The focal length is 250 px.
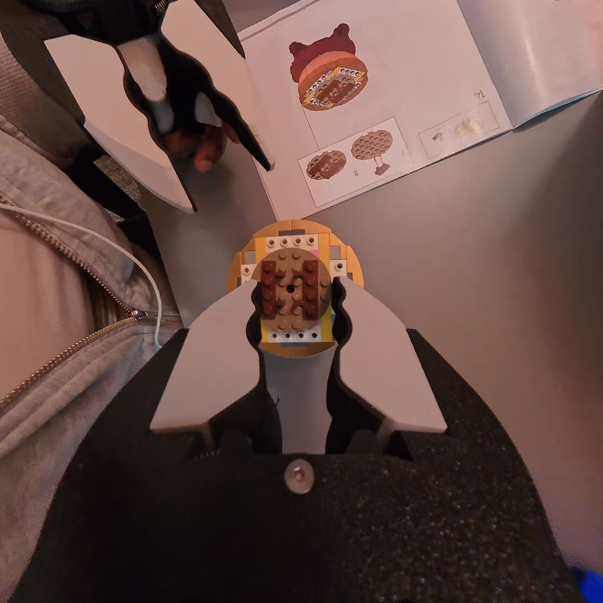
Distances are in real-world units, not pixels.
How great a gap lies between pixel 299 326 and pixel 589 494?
0.827 feet

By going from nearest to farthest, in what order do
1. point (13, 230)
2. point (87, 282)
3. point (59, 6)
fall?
1. point (59, 6)
2. point (13, 230)
3. point (87, 282)

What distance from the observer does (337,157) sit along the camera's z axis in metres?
0.213

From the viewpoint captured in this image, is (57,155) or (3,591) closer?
(3,591)

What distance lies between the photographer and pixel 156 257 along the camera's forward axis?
330 millimetres

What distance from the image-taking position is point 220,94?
0.127m

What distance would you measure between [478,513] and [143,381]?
0.270ft

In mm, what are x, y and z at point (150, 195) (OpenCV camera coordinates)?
(-139, -98, 233)

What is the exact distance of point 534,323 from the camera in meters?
0.193

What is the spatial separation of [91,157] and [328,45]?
29.4 cm

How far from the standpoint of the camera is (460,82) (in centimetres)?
20.1

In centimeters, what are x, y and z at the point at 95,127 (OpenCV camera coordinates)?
(-9.3, -7.9, 11.5)

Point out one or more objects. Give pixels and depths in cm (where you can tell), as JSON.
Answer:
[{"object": "tan Lego pot", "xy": [354, 270]}, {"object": "round dark-tan plate", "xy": [290, 261], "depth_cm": 14.4}, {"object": "grey table", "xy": [457, 261], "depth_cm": 20.0}]

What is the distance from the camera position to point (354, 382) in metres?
0.072

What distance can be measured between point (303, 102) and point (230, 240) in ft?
0.437

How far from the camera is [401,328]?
0.302 ft

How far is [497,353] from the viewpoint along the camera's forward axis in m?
0.196

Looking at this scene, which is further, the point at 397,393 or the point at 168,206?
the point at 168,206
